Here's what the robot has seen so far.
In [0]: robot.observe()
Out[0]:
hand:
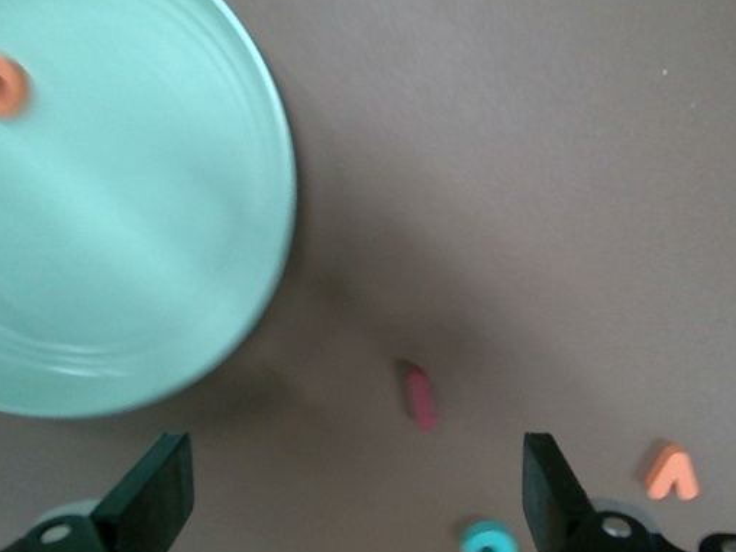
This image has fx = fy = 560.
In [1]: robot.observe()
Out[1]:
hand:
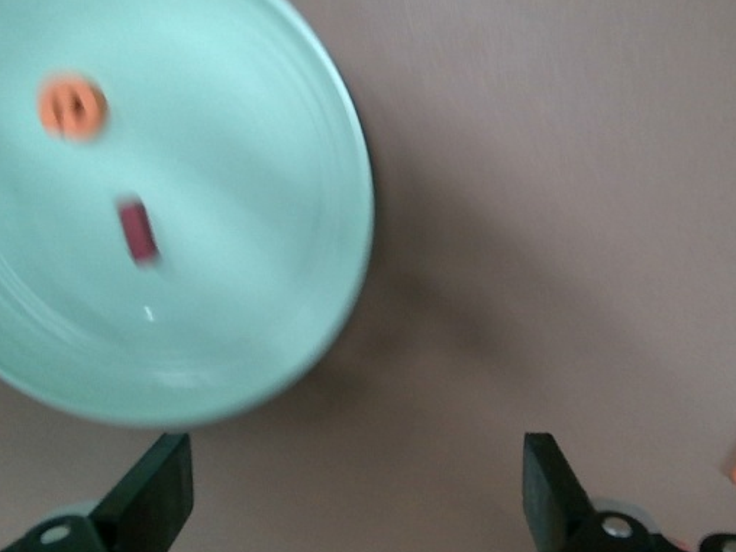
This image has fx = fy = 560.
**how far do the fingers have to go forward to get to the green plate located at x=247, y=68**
6.5 centimeters

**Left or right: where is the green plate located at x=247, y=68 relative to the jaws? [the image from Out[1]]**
left

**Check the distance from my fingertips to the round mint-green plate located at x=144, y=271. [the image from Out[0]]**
13.0 centimeters

